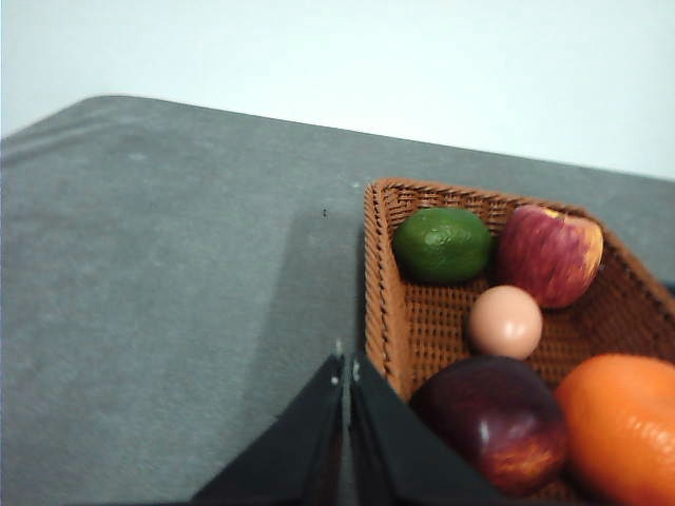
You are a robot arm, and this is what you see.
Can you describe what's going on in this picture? A brown woven container holding several rounded, food-like items in different colours sits on a dark grey surface. The dark tips of a gripper reach in from the bottom edge, and the background is a plain pale wall.
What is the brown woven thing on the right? It is a wicker-style basket.
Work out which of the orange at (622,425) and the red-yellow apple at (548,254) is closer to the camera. Of the two, the orange at (622,425) and the red-yellow apple at (548,254), the one nearest the camera is the orange.
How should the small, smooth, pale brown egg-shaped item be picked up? Gently, with a light grip around its sides.
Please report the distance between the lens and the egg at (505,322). From the viewpoint of this photo, the egg at (505,322) is 28.5 cm away.
